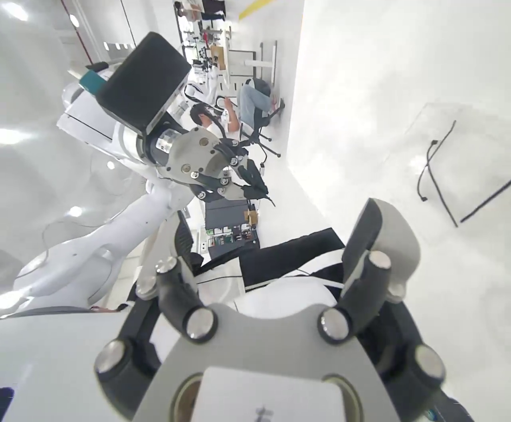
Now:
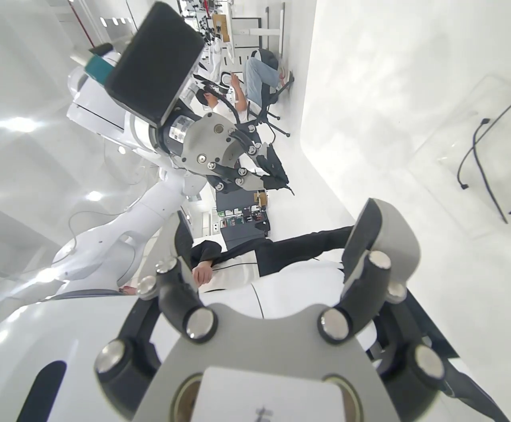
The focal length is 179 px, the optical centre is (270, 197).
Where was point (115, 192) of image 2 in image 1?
[97, 208]
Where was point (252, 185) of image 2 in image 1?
[233, 194]
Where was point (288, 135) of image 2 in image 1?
[279, 155]
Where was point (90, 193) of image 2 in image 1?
[70, 209]
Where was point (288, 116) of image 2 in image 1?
[279, 138]
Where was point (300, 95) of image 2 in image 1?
[290, 119]
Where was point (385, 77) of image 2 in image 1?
[356, 105]
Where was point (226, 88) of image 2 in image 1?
[221, 110]
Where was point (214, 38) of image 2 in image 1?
[211, 66]
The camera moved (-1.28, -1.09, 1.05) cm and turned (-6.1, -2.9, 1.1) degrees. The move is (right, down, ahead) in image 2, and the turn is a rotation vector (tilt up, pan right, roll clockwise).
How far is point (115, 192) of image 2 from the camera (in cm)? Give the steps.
In image 1: (97, 208)
Lens distortion: small
Without the rotation = (97, 208) rotated by (6.1, 2.9, -1.1) degrees = (114, 192)
Disparity in x = 114 - 115 = -1 px, too small to triangulate
Estimated depth ≈ 485.7 cm
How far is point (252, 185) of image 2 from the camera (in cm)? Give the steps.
In image 1: (233, 194)
Lens distortion: small
Without the rotation = (233, 194) rotated by (6.1, 2.9, -1.1) degrees = (242, 176)
Disparity in x = 242 - 252 = -10 px
Pixels from centre = 242 - 270 = -28 px
Depth = (focal length × move right - pixels from centre × move ahead) / disparity = (179 × (-1.28) - (-28) × 1.05) / (-10) = (-229.12 - (-29.4)) / (-10) = -199.72 / (-10) = 20.0 cm
